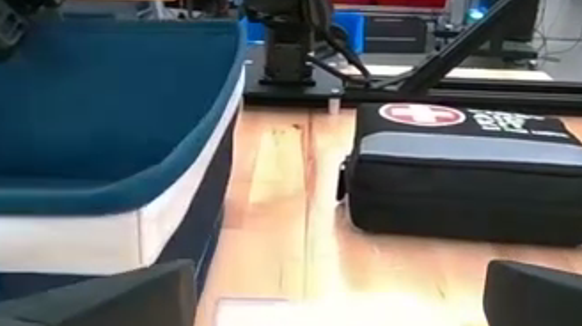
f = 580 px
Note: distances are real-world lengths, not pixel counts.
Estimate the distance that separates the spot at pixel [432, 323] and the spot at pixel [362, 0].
About 3614 millimetres.
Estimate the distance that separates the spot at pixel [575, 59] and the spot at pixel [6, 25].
About 3838 millimetres.
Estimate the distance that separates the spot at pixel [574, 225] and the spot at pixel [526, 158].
About 58 millimetres.
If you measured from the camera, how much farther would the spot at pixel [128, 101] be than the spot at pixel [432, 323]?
Roughly 138 millimetres.
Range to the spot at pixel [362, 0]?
I'd estimate 3740 millimetres.
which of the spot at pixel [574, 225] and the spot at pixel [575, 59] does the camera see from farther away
The spot at pixel [575, 59].
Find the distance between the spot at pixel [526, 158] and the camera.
It's 391 millimetres away.
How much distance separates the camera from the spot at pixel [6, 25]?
It's about 424 millimetres away.
